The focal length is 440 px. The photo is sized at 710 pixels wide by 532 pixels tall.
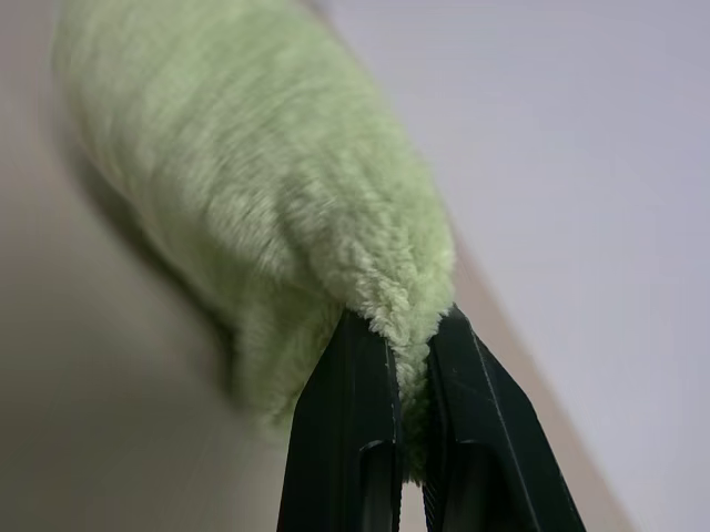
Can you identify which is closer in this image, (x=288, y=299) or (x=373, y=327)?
(x=373, y=327)

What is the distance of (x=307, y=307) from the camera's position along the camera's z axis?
87mm

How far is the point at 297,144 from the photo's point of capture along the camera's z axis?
0.294ft

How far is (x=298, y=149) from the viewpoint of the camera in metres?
0.09

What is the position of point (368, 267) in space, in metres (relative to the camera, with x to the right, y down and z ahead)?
(0.002, 0.000, 0.073)

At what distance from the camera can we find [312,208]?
0.08 meters

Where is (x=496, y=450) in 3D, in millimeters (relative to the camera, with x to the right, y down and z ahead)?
(20, 25, 60)

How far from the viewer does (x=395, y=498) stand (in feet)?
0.20

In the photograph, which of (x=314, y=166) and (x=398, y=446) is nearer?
(x=398, y=446)

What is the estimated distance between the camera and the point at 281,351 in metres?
0.10

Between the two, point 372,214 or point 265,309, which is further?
point 265,309

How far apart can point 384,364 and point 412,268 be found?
17 millimetres

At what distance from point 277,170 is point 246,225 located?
13 millimetres

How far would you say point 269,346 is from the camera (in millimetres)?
99

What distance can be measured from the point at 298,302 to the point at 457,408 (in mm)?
39

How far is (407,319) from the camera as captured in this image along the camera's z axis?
0.233 feet

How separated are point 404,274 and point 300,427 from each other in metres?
0.03

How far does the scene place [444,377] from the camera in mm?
67

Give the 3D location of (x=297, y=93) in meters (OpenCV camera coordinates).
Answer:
(-0.013, -0.039, 0.099)
